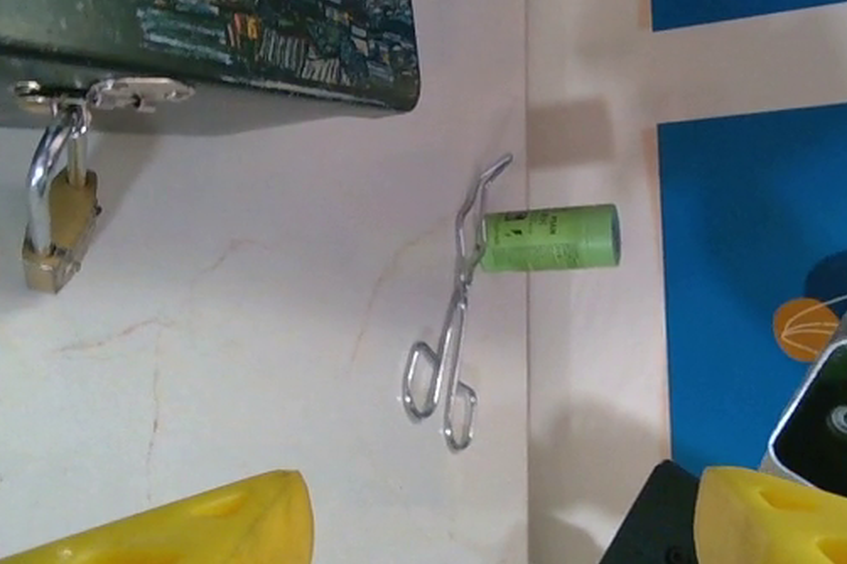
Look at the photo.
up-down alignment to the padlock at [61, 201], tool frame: 1 cm up.
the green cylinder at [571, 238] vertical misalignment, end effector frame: 14 cm down.
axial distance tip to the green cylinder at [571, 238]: 39 cm.
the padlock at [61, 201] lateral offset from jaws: 12 cm to the left.
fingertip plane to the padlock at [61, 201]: 9 cm.
